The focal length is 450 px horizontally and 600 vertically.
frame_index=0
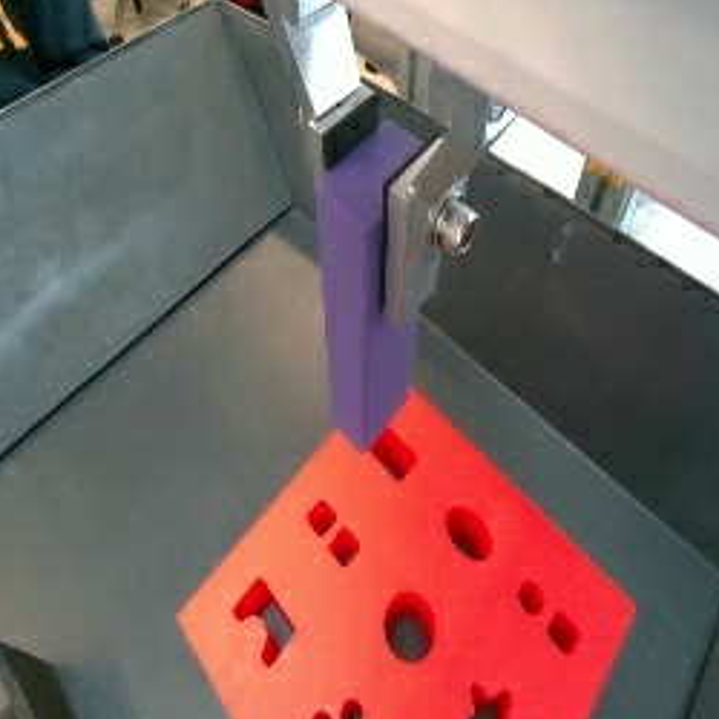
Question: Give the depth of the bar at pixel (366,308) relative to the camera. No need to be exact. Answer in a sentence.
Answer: The bar at pixel (366,308) has a depth from the camera of 143 mm.

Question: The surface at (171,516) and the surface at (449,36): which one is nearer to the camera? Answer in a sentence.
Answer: The surface at (171,516) and the surface at (449,36) differ in depth, and the closer of them is the surface at (449,36).

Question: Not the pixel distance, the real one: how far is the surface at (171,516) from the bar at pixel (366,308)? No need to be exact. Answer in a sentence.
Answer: As the crow flies, the surface at (171,516) to the bar at pixel (366,308) is 332 mm.

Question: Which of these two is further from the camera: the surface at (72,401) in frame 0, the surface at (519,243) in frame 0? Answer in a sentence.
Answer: Between the surface at (72,401) in frame 0 and the surface at (519,243) in frame 0, the greater distance from the camera belongs to the surface at (72,401) in frame 0.

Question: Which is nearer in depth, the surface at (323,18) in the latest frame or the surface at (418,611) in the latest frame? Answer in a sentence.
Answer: Of the surface at (323,18) in the latest frame and the surface at (418,611) in the latest frame, the one in front from the camera's view is the surface at (323,18) in the latest frame.

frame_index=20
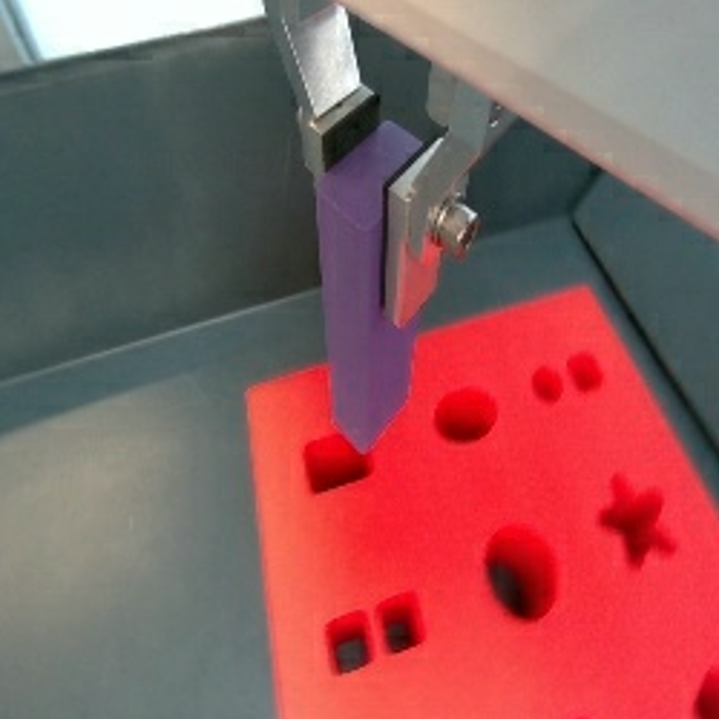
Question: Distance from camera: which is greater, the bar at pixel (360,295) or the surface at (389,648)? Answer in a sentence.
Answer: From the camera's viewpoint, the farther of the bar at pixel (360,295) and the surface at (389,648) is the surface at (389,648).

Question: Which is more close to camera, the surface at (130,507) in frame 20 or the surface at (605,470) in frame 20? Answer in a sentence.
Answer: Depth-wise, of the surface at (130,507) in frame 20 and the surface at (605,470) in frame 20, the nearer is the surface at (605,470) in frame 20.

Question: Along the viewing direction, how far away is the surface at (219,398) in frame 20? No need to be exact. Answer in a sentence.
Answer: Looking through the camera, the surface at (219,398) in frame 20 is about 323 mm away.

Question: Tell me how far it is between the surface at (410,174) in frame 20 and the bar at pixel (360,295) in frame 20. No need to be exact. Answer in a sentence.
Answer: The surface at (410,174) in frame 20 and the bar at pixel (360,295) in frame 20 are 33 mm apart.

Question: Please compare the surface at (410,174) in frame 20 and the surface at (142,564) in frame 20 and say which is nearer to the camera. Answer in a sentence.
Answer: When the surface at (410,174) in frame 20 and the surface at (142,564) in frame 20 are compared by distance to the camera, the closer is the surface at (410,174) in frame 20.

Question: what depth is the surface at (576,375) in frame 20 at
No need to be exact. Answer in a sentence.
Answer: The surface at (576,375) in frame 20 is at a depth of 282 mm.

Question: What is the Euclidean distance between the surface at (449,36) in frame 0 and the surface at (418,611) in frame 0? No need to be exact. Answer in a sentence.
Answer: The actual distance between the surface at (449,36) in frame 0 and the surface at (418,611) in frame 0 is close to 320 mm.

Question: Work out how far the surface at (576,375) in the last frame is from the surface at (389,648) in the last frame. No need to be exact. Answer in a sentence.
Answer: The 3D distance between the surface at (576,375) in the last frame and the surface at (389,648) in the last frame comes to 168 mm.

